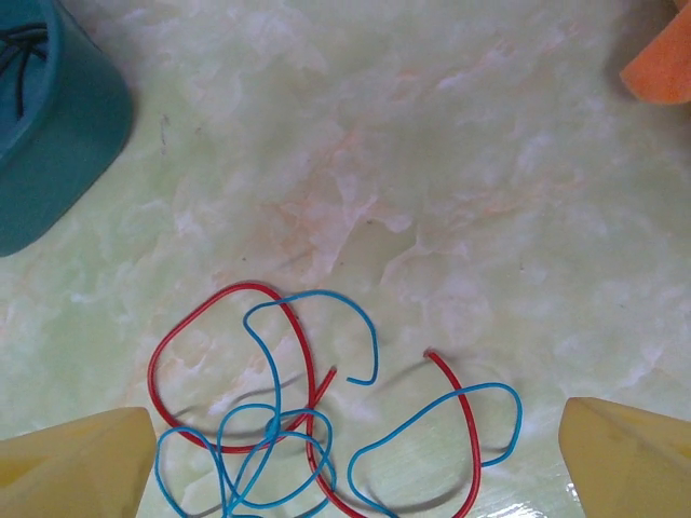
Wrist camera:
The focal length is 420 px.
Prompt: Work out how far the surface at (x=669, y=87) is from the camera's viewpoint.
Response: Maybe 16.8 centimetres.

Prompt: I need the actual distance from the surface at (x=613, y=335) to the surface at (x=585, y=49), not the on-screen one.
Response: That's roughly 13.6 centimetres.

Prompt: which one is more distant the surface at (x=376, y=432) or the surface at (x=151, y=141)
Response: The surface at (x=151, y=141) is further.

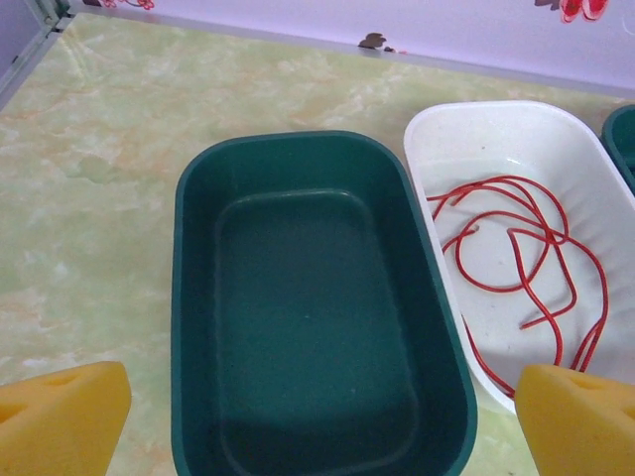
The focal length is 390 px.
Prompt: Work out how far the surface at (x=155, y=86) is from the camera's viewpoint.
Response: Maybe 40.3 centimetres.

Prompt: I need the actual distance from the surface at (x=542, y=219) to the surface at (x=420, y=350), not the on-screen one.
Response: That's roughly 17.5 centimetres.

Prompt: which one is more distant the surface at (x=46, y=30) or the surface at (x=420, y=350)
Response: The surface at (x=46, y=30) is further.

